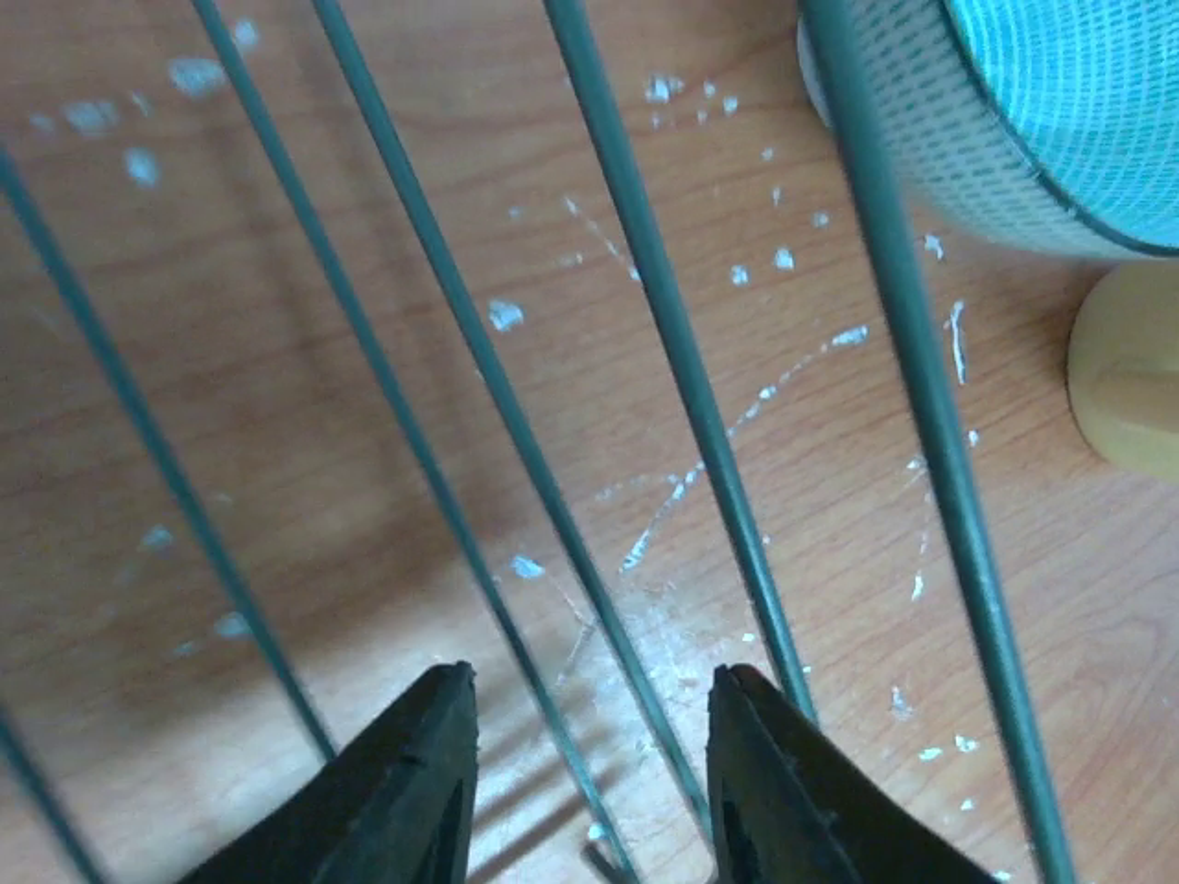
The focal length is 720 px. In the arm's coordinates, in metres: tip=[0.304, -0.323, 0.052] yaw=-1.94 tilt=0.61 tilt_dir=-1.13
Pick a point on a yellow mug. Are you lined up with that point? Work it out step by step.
Yellow mug: pixel (1128, 369)
Going straight down, the gripper lands at: (499, 635)
Gap right in the picture ≈ 0.156 m
Gap up in the picture ≈ 0.052 m
Picture right, in the arm's axes = (cos(yaw), sin(yaw)) = (cos(-1.94), sin(-1.94)) = (-0.361, -0.933)
Picture up, in the arm's axes = (-sin(yaw), cos(yaw)) = (0.933, -0.361)
Move = gap right · picture right + gap up · picture up = 0.156 · (-0.361, -0.933) + 0.052 · (0.933, -0.361) = (-0.008, -0.164) m
Target = tip + move = (0.304, -0.323) + (-0.008, -0.164) = (0.296, -0.487) m
Distance to move = √((-0.008)² + (-0.164)²) = 0.164 m
Lined up (within 0.02 m)? 0.164 ≥ 0.02, so no
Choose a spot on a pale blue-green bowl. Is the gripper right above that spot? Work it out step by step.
Pale blue-green bowl: pixel (1050, 93)
Going straight down, the gripper lands at: (499, 635)
Gap right in the picture ≈ 0.119 m
Gap up in the picture ≈ 0.110 m
Picture right, in the arm's axes = (cos(yaw), sin(yaw)) = (cos(-1.94), sin(-1.94)) = (-0.361, -0.933)
Picture up, in the arm's axes = (-sin(yaw), cos(yaw)) = (0.933, -0.361)
Move = gap right · picture right + gap up · picture up = 0.119 · (-0.361, -0.933) + 0.110 · (0.933, -0.361) = (0.060, -0.151) m
Target = tip + move = (0.304, -0.323) + (0.060, -0.151) = (0.364, -0.474) m
Distance to move = √(0.060² + (-0.151)²) = 0.162 m
Lined up (within 0.02 m)? 0.162 ≥ 0.02, so no
